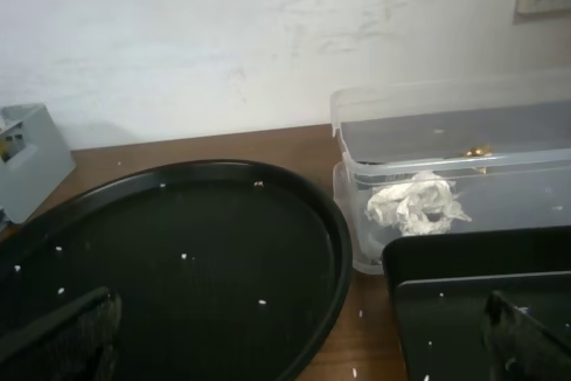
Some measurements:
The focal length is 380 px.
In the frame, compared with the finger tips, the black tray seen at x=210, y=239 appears higher.
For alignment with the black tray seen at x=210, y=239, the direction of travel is left.
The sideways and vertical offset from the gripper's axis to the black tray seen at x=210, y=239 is 3.6 inches left and 6.1 inches down.
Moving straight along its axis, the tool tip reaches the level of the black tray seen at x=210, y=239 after 9.9 inches.
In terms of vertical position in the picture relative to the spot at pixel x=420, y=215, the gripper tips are further down.
